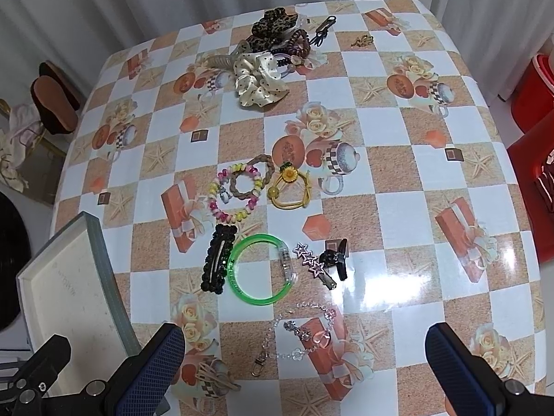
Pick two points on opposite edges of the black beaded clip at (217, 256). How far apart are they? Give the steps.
Actual size ≈ 8.1 cm
Edge pixels: (209, 292), (226, 224)
Size in pixels = sqrt((226 - 209)^2 + (292 - 224)^2) = 70 px
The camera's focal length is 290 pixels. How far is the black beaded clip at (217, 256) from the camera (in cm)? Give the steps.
Distance from the camera = focal length * actual size / size in pixels = 290 * 8.1 / 70 = 33.6 cm
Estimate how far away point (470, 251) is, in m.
0.301
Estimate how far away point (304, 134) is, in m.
0.354
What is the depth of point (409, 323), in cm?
29.0
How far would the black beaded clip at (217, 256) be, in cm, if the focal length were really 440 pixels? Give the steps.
Distance from the camera = focal length * actual size / size in pixels = 440 * 8.1 / 70 = 50.9 cm
